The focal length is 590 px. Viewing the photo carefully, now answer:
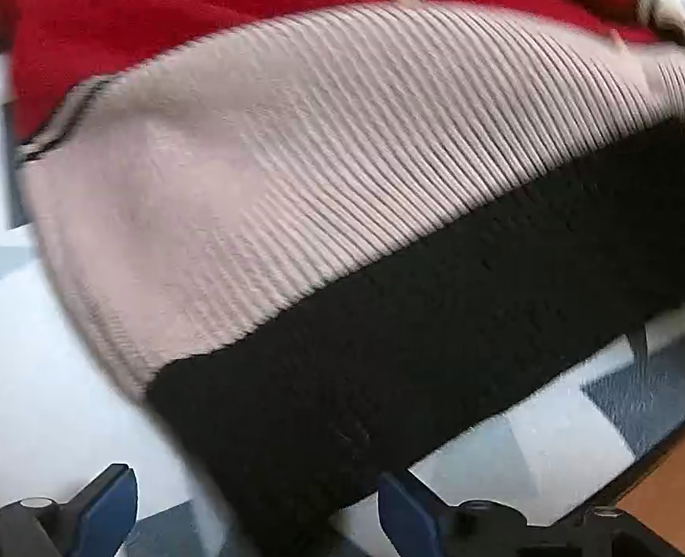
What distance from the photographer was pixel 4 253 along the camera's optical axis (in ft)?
0.797

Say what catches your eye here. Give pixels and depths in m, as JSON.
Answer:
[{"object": "cardigan", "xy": [293, 495], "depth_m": 0.175}]

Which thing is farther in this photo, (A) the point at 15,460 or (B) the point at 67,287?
(B) the point at 67,287

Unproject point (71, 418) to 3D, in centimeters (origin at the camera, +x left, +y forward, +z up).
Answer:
(9.6, 19.3, -4.9)

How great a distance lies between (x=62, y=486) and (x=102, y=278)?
8.7 centimetres

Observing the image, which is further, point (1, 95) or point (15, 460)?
point (1, 95)

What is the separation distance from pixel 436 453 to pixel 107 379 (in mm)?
122

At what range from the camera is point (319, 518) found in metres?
0.172

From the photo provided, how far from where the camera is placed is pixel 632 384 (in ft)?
0.723

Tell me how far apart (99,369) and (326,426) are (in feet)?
0.301

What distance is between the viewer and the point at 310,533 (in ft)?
0.565

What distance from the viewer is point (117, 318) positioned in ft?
0.709

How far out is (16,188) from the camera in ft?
0.895

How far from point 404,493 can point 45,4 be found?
390 mm

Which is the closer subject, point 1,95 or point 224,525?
point 224,525

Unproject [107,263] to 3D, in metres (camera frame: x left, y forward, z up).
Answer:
(0.095, 0.228, 0.007)

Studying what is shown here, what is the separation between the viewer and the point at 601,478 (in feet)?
0.630

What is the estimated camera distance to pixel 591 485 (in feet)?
0.624
